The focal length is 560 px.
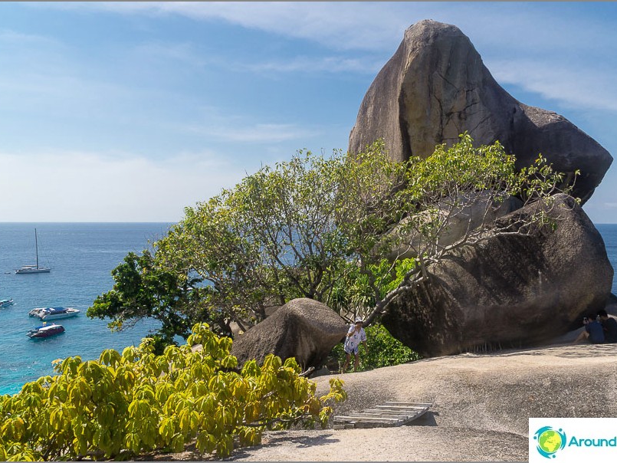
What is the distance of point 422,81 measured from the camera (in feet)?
66.8

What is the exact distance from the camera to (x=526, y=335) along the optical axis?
47.7ft

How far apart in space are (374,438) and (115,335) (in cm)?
5128

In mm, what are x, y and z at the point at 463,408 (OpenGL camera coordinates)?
(2610, -2990, -9398)

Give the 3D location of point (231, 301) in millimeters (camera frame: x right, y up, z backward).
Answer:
(-2340, -2143, -17221)

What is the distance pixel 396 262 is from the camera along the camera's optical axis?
57.7 ft

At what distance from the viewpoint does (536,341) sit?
14.6 m

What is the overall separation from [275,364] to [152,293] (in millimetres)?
11659

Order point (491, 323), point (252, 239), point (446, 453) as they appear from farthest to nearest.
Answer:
point (252, 239) → point (491, 323) → point (446, 453)

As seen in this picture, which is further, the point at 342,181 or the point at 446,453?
the point at 342,181

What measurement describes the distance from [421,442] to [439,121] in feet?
50.3

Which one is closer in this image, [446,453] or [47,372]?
[446,453]

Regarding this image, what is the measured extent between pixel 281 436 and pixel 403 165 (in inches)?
415

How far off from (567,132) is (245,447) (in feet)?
62.2

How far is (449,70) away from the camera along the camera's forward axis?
66.8 feet

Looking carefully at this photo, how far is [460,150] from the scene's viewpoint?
1520cm

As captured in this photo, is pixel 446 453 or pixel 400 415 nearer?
pixel 446 453

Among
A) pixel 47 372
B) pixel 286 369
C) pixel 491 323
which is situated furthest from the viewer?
pixel 47 372

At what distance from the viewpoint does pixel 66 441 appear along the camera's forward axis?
7624 millimetres

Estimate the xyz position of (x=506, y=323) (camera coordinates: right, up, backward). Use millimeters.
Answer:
(5113, -2388, -14390)

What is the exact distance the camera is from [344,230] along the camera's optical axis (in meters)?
16.7

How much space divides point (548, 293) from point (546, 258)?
0.92m

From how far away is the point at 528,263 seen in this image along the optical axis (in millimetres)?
14771
